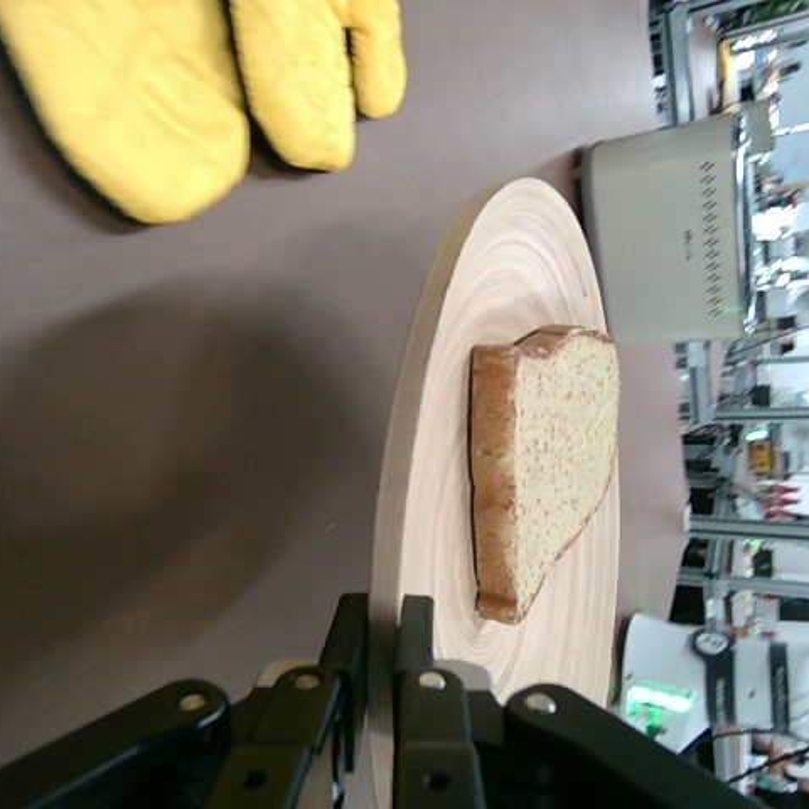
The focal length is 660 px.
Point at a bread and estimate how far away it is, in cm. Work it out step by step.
Pixel: (545, 391)
Endpoints: (539, 586), (546, 327)
Size in pixels = sqrt((546 - 539)^2 + (586 - 327)^2) = 259 px
Real size: about 9.5 cm
Depth = focal length * real size / size in pixels = 660 * 9.5 / 259 = 24.2 cm
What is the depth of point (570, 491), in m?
0.251
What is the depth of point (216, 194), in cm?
25.6
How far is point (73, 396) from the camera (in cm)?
22.2
